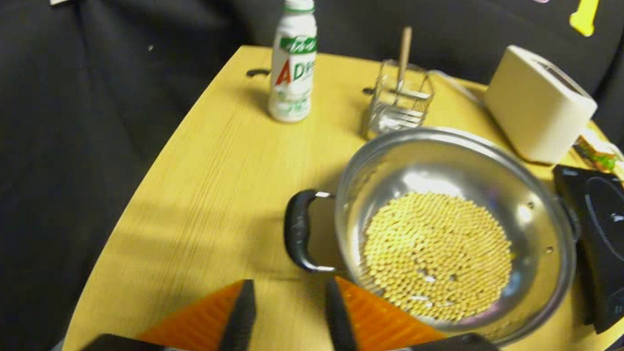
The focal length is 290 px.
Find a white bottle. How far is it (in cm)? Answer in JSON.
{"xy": [293, 59], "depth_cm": 34.8}
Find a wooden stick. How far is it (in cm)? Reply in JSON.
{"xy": [405, 55], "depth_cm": 40.9}
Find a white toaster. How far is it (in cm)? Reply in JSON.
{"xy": [537, 101], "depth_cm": 37.4}
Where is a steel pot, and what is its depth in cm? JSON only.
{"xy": [528, 201], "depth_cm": 26.8}
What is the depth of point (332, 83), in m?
0.547
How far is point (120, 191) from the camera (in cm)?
64.1
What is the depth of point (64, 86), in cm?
45.1
